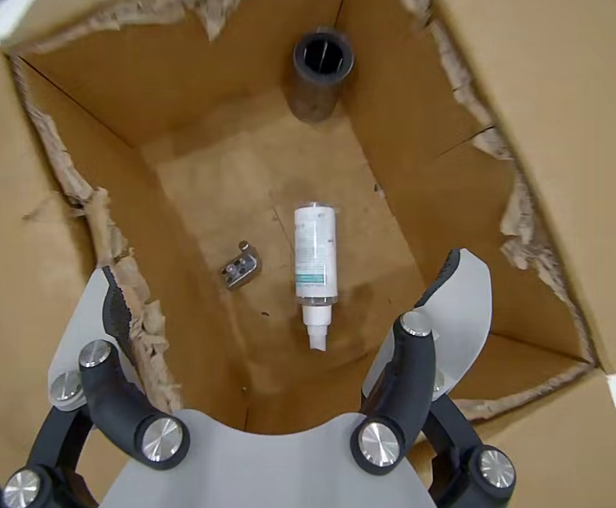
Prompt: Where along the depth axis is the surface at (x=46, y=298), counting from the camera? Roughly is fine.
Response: 14 cm

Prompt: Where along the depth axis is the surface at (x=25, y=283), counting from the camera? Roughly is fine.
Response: 14 cm

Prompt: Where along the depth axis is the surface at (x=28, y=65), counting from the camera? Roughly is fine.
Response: 14 cm

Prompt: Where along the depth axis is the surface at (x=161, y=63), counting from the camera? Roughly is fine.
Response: 19 cm

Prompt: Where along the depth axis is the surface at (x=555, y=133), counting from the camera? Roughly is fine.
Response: 16 cm

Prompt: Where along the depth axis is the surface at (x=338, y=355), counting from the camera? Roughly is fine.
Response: 30 cm

